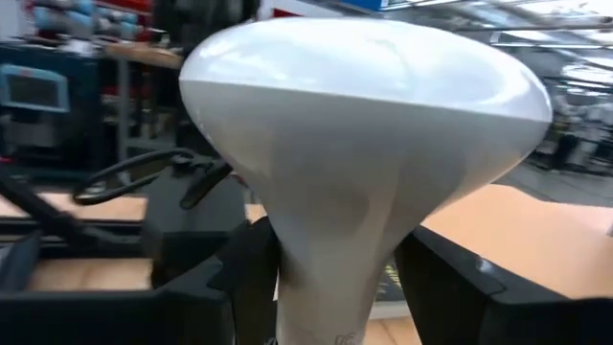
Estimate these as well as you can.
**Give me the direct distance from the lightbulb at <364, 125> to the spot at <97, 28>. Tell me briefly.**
Just about 249.0 cm.

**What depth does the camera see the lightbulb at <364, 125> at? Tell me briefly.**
The depth is 5.9 cm.

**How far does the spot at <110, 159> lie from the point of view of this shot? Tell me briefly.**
Looks like 211.6 cm.

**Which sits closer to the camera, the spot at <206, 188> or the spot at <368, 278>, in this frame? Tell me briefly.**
The closer one is the spot at <368, 278>.

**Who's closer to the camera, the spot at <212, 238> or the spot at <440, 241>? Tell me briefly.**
The spot at <440, 241>.

